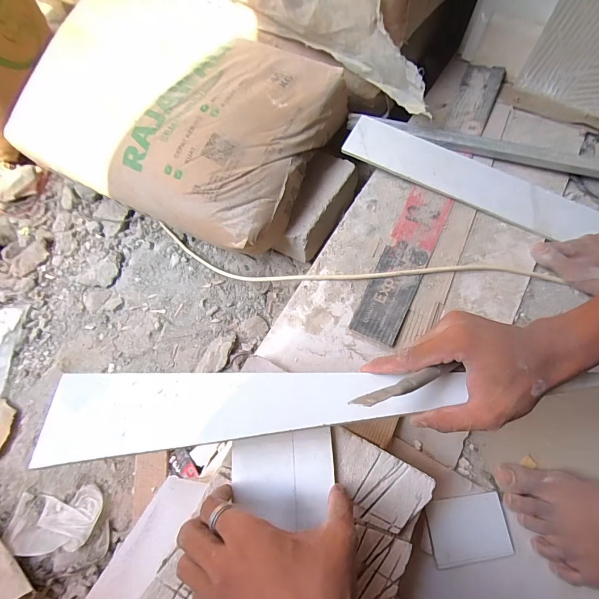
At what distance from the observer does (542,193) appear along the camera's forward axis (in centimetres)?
54.1

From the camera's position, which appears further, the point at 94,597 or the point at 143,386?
the point at 94,597

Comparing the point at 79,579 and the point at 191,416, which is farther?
the point at 79,579

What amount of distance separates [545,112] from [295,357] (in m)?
0.657

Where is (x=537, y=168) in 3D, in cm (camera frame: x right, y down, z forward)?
(40.6, -22.1, 55.7)

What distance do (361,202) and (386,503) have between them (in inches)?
17.05

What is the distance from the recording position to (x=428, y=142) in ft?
1.907

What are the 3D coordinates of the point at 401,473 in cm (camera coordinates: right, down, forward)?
(10.2, 17.4, 32.2)

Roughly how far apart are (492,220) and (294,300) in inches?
13.50

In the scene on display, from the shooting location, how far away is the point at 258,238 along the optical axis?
54.7 cm

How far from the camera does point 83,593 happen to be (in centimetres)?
46.7

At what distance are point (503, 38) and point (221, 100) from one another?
1.788 feet

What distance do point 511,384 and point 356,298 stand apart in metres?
0.262

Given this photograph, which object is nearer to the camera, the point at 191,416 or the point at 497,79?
the point at 191,416

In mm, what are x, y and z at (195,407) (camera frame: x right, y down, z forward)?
(-90, 97, 301)

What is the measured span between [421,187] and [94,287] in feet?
2.116

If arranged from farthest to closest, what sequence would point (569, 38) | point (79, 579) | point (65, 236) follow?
point (65, 236) → point (569, 38) → point (79, 579)

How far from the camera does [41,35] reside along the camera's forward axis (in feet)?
2.761

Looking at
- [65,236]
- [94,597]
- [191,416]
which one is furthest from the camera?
[65,236]

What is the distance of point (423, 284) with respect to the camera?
1.600ft

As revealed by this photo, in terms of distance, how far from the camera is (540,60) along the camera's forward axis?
0.607 metres

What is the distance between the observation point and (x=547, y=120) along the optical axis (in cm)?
61.3

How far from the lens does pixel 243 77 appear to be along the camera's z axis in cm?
56.8
